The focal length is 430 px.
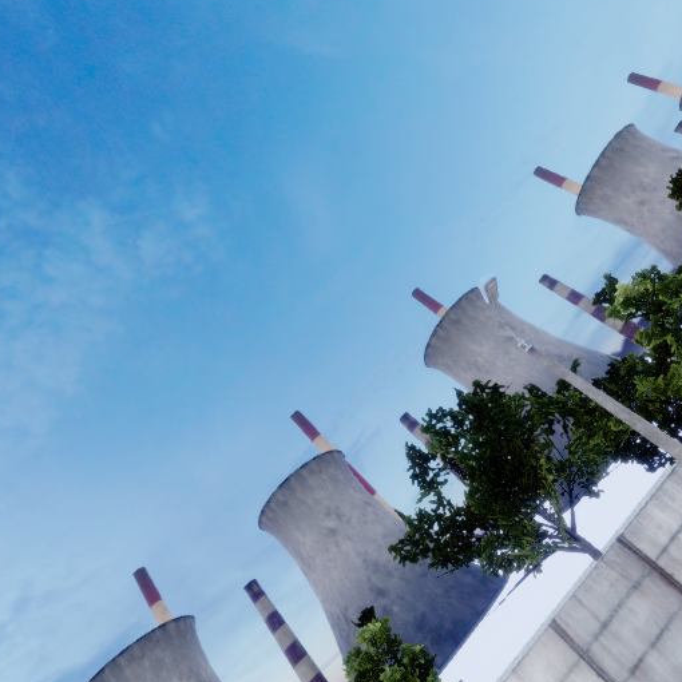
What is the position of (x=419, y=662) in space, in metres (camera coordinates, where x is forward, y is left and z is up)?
(15.92, -3.04, -12.19)

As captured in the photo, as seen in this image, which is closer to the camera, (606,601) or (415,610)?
(606,601)

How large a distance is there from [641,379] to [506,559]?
28.4 ft

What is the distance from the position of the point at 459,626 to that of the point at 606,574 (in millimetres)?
71398

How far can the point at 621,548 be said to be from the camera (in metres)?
10.9

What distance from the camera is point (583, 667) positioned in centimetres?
1014

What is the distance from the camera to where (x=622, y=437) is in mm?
16932

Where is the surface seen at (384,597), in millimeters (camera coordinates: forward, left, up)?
(75813, -8191, -45901)

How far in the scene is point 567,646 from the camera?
10406mm

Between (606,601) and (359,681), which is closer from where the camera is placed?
(606,601)

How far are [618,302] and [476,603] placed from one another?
73.6m

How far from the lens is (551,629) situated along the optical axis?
420 inches

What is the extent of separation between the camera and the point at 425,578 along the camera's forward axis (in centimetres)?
7665

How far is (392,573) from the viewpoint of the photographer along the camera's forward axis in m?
78.3

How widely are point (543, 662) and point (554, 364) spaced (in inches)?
305

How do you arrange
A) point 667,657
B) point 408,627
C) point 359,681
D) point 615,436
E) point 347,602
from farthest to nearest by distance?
point 347,602 > point 408,627 > point 615,436 > point 359,681 > point 667,657

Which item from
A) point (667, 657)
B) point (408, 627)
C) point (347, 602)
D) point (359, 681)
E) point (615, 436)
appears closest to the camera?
point (667, 657)

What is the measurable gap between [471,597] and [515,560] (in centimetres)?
6896

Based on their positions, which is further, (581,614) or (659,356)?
(659,356)

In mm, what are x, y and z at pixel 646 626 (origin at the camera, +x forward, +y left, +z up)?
(10049, -7668, -7140)

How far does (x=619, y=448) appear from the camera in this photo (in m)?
16.6

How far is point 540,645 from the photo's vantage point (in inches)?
417

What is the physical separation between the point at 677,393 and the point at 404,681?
48.5ft
